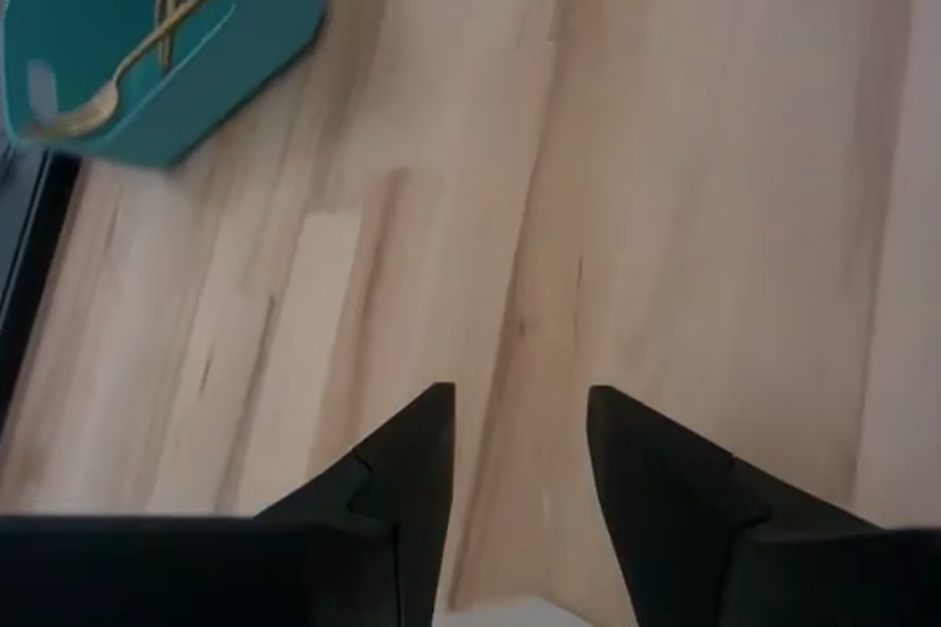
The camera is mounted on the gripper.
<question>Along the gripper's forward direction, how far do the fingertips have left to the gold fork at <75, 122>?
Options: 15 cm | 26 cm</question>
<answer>26 cm</answer>
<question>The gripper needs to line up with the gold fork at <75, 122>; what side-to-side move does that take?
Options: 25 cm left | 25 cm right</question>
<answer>25 cm left</answer>
